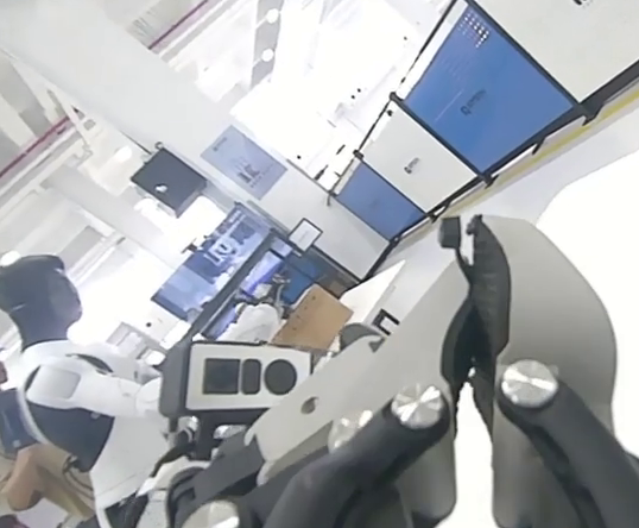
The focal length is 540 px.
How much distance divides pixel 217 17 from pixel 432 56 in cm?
291.2

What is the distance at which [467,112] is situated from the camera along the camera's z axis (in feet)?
11.08

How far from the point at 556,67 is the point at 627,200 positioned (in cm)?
254.2

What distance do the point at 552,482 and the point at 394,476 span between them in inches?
0.95

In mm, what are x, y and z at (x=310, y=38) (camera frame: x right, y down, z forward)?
(-38, -2326, 5794)

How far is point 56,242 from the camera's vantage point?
5.94 meters

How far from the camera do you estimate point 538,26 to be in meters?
2.51

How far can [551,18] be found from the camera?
7.929 ft

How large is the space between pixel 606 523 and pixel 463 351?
0.05 metres

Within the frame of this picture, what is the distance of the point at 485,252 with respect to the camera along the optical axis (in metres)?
0.12

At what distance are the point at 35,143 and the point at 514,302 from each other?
579.1 cm

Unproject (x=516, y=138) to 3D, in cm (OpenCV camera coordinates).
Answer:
(125.4, -82.3, 325.6)

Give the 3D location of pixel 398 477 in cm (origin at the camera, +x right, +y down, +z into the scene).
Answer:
(1.2, 3.2, 8.2)

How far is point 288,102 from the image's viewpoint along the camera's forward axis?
583.6cm

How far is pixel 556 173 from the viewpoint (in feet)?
8.93

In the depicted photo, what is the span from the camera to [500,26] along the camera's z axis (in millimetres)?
2682

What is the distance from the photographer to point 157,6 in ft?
17.36

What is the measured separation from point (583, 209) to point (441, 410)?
564 millimetres
